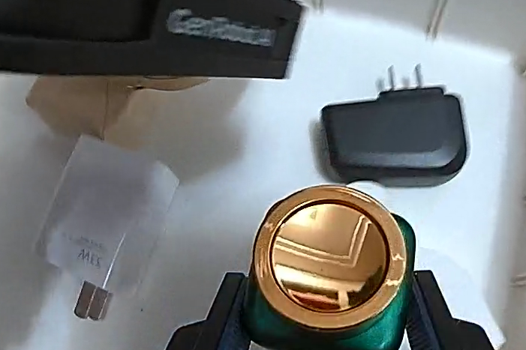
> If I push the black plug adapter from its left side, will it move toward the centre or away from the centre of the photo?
away from the centre
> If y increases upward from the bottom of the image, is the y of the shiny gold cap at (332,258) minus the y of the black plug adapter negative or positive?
negative
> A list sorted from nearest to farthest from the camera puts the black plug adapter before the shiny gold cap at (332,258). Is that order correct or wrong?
wrong
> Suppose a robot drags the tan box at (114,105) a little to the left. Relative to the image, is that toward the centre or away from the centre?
away from the centre
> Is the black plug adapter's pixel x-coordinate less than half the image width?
no
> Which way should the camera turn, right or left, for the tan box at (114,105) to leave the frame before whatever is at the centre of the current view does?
right
